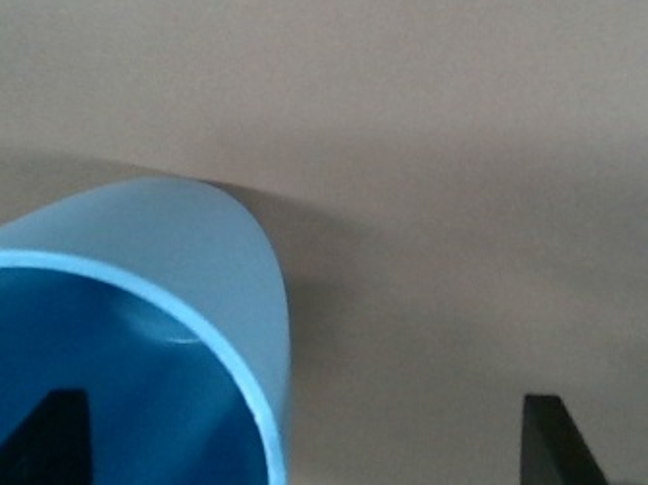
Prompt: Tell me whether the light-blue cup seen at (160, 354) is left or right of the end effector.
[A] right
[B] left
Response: B

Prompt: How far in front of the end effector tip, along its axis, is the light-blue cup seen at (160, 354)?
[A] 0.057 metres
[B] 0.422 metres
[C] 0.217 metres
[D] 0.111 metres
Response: A

